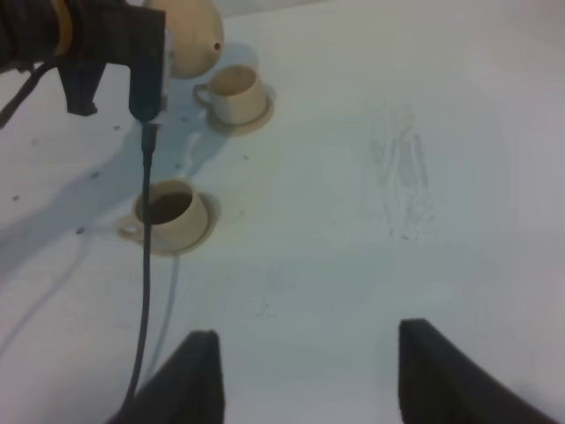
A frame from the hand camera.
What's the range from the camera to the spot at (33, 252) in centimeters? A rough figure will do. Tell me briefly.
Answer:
Close to 47cm.
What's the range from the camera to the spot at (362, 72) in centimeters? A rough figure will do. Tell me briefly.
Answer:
Close to 55cm.
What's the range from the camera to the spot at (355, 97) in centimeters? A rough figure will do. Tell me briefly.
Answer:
Close to 53cm.
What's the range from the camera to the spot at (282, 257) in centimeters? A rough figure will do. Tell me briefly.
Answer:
Close to 42cm.
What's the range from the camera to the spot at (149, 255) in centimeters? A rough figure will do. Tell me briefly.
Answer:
Close to 44cm.
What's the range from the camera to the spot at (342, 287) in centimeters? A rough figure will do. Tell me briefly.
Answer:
Close to 39cm.
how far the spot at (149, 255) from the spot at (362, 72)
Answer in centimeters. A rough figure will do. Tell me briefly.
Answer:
Straight line: 29cm.
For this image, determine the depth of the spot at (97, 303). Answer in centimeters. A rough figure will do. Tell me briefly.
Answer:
I'd estimate 42cm.
